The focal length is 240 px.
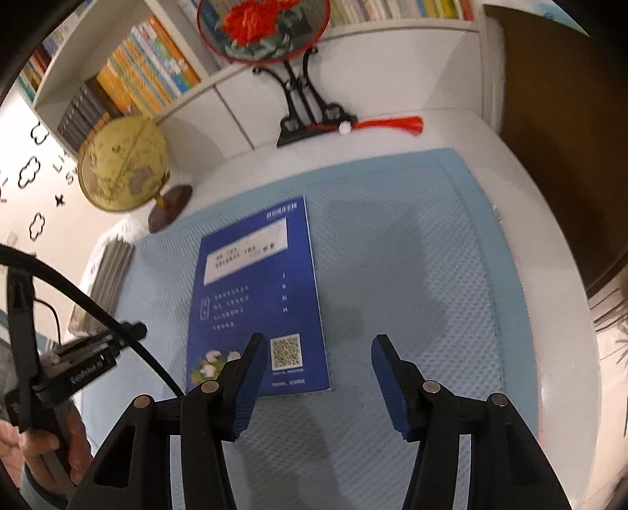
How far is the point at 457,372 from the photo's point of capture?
15.4 cm

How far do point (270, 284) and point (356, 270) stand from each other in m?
0.090

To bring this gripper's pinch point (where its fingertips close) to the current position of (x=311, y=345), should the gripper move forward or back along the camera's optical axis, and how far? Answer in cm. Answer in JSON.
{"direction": "forward", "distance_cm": 7.4}

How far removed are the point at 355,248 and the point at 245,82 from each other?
1.182 ft

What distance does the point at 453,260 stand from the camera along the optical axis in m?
0.195

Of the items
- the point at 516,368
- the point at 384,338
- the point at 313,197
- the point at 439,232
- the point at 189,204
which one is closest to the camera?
the point at 384,338

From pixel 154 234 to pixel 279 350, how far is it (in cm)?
39.5

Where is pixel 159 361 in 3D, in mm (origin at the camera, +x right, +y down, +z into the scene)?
(-208, 111, 256)

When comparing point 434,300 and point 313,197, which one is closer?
point 434,300

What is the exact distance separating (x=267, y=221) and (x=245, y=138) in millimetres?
260

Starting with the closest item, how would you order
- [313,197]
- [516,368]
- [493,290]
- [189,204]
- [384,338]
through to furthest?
[384,338] → [516,368] → [493,290] → [313,197] → [189,204]

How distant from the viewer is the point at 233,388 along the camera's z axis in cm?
7.5

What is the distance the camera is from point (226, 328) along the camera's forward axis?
241 mm

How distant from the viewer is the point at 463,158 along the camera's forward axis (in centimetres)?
25.5

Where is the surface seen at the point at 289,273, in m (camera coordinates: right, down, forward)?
(-0.028, -0.004, 0.244)

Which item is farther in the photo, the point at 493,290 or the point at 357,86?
the point at 357,86

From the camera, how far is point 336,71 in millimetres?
289

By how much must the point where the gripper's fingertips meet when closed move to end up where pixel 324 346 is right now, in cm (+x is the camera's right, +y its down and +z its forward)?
(0.5, 2.2, 6.9)

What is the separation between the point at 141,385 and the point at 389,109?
603 mm

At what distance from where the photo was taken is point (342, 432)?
0.162 metres

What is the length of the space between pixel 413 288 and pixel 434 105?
1.223ft

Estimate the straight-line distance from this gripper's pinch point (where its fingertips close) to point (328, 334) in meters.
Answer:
0.077

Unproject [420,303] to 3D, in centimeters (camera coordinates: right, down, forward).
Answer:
(8.6, 2.2, 19.0)

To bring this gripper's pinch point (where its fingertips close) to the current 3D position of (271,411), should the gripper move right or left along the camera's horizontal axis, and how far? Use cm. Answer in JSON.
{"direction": "left", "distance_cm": 4.1}

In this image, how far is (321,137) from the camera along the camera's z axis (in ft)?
1.235

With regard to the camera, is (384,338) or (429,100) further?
(429,100)

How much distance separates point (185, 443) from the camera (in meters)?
0.047
